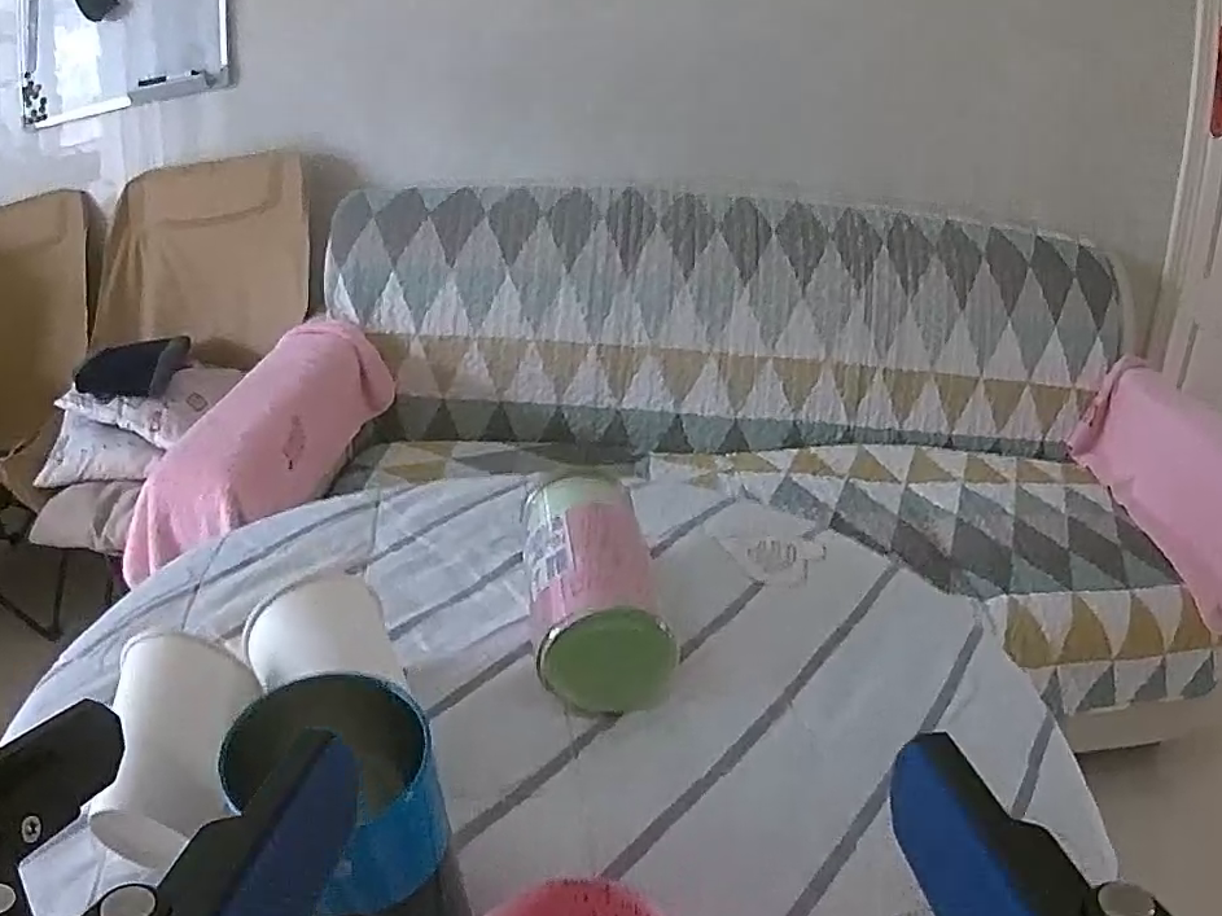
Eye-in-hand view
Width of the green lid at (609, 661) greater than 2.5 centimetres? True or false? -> True
